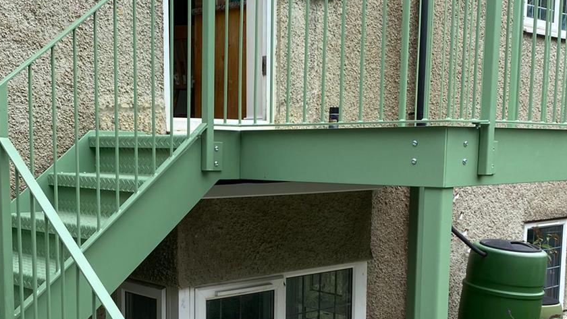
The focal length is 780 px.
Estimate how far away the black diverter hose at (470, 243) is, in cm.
575.0
